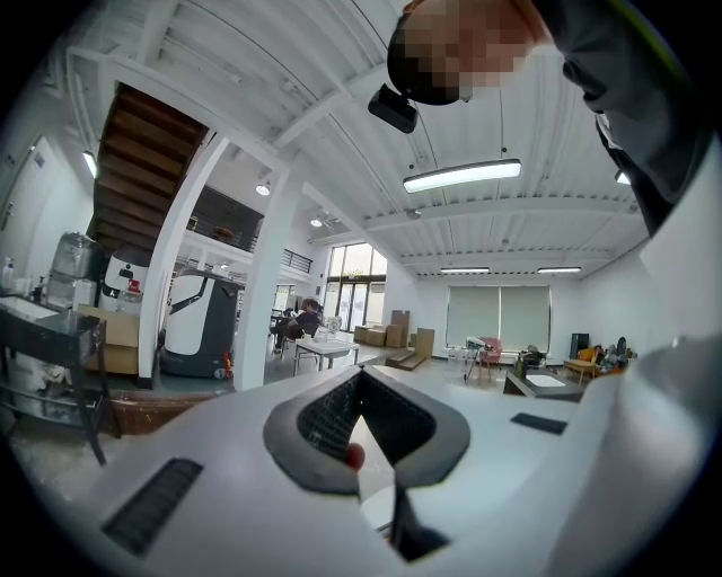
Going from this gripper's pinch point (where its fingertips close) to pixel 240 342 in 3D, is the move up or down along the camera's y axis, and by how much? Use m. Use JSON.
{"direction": "down", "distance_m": 0.457}

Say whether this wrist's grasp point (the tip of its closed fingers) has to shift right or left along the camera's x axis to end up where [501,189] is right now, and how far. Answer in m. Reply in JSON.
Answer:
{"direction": "right", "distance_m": 1.768}

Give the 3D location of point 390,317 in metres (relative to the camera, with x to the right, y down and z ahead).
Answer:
(1.077, 1.143, 5.794)

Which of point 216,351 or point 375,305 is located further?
point 375,305

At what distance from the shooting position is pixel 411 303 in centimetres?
556.0

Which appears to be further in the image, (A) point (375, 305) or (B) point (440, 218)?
(A) point (375, 305)

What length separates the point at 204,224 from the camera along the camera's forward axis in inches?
187.02

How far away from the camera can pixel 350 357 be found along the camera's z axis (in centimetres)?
318.6

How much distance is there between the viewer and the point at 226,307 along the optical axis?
144.1 cm

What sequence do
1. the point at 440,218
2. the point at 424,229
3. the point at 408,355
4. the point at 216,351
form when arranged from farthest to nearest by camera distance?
the point at 408,355, the point at 424,229, the point at 440,218, the point at 216,351

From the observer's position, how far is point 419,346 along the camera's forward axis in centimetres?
509.7

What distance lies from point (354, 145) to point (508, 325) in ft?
19.326

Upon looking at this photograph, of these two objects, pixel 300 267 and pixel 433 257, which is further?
pixel 300 267

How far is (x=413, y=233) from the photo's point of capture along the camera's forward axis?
3164mm

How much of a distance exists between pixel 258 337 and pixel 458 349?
5.084 m

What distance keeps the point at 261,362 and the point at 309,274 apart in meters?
5.830

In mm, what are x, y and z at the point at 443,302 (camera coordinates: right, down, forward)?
(2669, 580, 5077)

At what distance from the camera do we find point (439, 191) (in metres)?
1.948

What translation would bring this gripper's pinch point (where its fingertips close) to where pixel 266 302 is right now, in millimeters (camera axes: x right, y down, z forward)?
(-838, 110, 1299)

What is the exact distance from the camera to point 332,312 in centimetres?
641.3

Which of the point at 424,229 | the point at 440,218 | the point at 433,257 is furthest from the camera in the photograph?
the point at 433,257

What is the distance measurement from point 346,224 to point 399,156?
1.343 meters

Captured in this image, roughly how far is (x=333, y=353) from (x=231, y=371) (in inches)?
43.44

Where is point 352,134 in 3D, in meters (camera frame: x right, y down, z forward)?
(-0.072, -1.486, 1.365)

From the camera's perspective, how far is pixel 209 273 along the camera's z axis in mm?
1334

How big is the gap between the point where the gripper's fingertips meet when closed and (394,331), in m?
5.454

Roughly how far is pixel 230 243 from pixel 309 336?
6225 mm
